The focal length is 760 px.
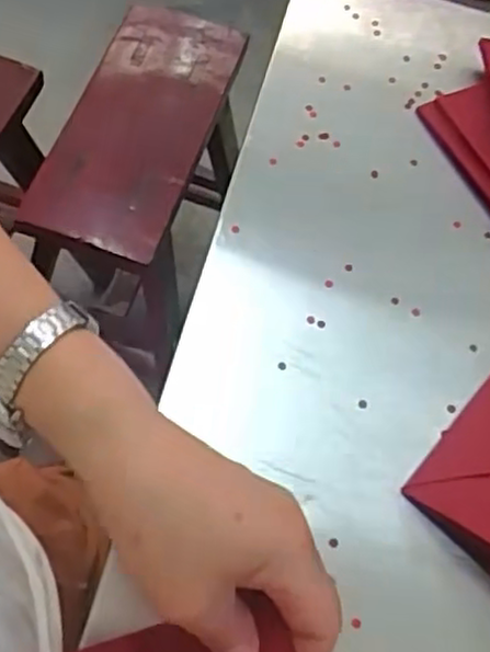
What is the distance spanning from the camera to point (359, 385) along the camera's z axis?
1.522 ft

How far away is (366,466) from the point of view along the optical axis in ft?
1.46

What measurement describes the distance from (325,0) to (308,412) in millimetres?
331

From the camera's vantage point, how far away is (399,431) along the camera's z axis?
45.6 cm

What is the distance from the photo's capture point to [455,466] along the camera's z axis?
44.1 cm

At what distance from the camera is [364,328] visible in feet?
1.58

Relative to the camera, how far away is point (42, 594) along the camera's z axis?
0.42 metres

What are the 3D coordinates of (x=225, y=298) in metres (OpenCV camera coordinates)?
(-0.013, -0.018, 0.465)

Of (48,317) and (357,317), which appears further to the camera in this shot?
(357,317)

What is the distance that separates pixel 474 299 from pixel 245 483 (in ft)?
0.82

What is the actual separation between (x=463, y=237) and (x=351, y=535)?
21.0 centimetres

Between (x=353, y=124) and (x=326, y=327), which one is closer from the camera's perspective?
(x=326, y=327)

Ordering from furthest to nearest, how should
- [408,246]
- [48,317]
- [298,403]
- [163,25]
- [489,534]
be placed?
1. [163,25]
2. [408,246]
3. [298,403]
4. [489,534]
5. [48,317]

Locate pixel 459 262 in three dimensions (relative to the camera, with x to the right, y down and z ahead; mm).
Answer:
(139, -43, 505)

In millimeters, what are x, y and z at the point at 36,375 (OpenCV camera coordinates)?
(-80, 19, 291)

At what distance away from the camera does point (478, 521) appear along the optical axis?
41.7 cm

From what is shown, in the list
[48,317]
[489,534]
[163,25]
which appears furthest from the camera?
[163,25]

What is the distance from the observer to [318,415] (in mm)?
453

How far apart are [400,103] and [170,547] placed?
0.39 m

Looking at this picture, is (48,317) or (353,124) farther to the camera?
(353,124)

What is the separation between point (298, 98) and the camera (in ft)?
1.75

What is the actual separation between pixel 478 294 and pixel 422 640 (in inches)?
8.09

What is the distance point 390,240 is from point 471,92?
0.14m
